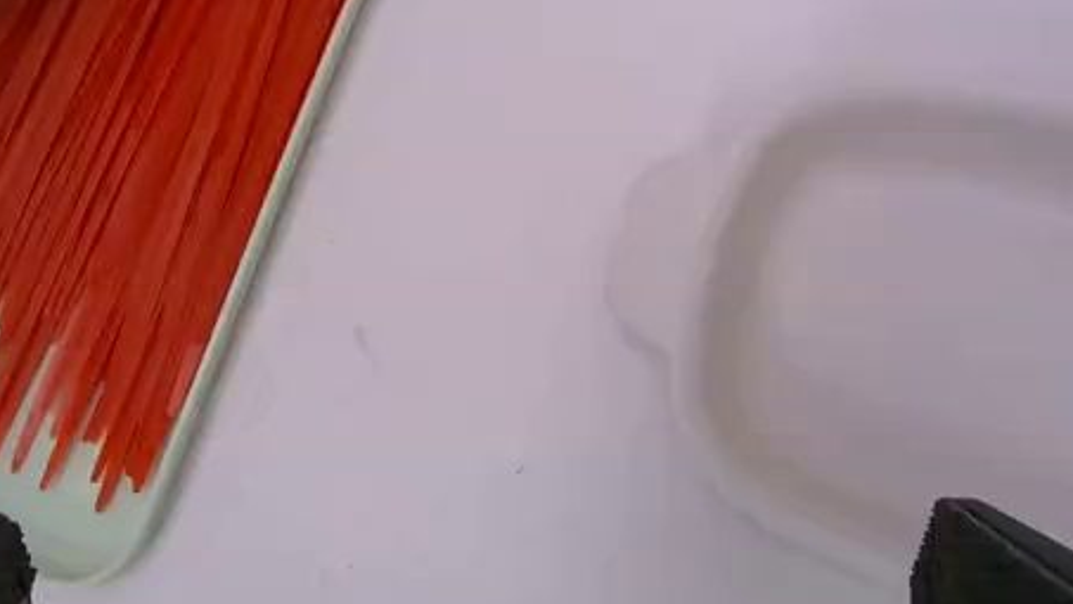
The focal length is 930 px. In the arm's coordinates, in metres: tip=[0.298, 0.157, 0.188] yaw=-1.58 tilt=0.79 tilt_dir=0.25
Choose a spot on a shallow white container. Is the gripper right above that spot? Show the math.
Shallow white container: pixel (79, 541)
Spot straight below the gripper: (652, 525)
Gap right in the picture ≈ -0.213 m
Gap up in the picture ≈ -0.007 m
Picture right, in the arm's axes = (cos(yaw), sin(yaw)) = (cos(-1.58), sin(-1.58)) = (-0.009, -1.000)
Picture up, in the arm's axes = (-sin(yaw), cos(yaw)) = (1.000, -0.009)
Move = gap right × picture right + gap up × picture up = -0.213 × (-0.009, -1.000) + (-0.007) × (1.000, -0.009) = (-0.005, 0.213) m
Goal = tip + move = (0.298, 0.157) + (-0.005, 0.213) = (0.293, 0.370) m
Length of the move = √((-0.005)² + 0.213²) = 0.213 m
Lined up (within 0.02 m)? 0.213 ≥ 0.02, so no
